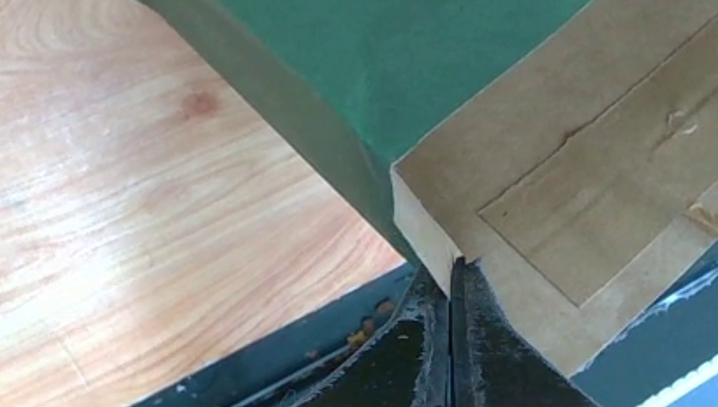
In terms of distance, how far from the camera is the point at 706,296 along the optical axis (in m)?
0.444

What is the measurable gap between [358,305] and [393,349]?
0.319 meters

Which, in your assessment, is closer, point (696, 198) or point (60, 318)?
point (696, 198)

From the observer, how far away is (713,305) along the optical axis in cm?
44.6

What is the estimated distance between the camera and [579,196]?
200 millimetres

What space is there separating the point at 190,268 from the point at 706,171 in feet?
0.830

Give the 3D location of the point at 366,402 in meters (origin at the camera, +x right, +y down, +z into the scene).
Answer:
(0.001, 0.021, 0.081)

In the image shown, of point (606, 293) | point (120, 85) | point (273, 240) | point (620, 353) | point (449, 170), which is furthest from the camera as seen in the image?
point (620, 353)

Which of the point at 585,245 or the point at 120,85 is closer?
the point at 585,245

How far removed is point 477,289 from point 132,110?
0.267 m

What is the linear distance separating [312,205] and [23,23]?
0.147 m

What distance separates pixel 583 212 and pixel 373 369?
0.401 ft

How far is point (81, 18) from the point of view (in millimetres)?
343

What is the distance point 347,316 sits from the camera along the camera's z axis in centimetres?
41.4

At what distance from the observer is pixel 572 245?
0.194 m

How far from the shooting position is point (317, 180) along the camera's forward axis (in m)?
0.380

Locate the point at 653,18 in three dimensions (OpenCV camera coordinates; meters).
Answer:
(0.088, -0.055, 0.216)

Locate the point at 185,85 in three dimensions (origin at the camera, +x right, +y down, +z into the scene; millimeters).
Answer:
(-77, -54, 358)

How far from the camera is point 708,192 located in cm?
18.9

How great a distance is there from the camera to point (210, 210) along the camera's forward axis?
37.1cm

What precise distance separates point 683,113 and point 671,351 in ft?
0.946

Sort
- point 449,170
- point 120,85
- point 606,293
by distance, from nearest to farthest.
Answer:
point 606,293 < point 449,170 < point 120,85

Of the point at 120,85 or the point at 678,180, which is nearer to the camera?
the point at 678,180
